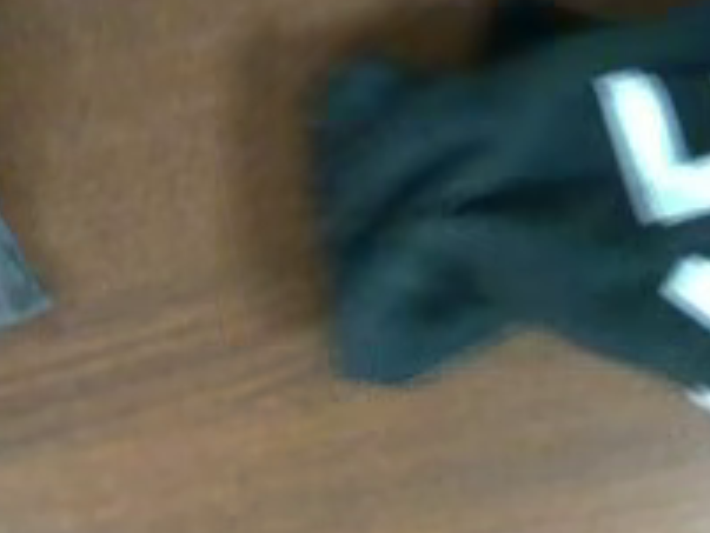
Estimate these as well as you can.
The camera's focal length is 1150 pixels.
Input: Tell me the distance from the viewpoint to the surface at x=460, y=192.
Output: 14 inches
Input: Range to the surface at x=100, y=217?
Output: 14 inches
Input: Range to the surface at x=648, y=471?
Output: 15 inches
Input: How far is the surface at x=333, y=418 from the surface at x=415, y=213?
Output: 3 inches
Input: How much distance separates the camera from the surface at x=415, y=213?
Output: 14 inches
Input: Guess how far the surface at x=333, y=418 is from the lens.
Output: 15 inches
Input: So how far away from us is the surface at x=390, y=8 in this picture?
Output: 14 inches
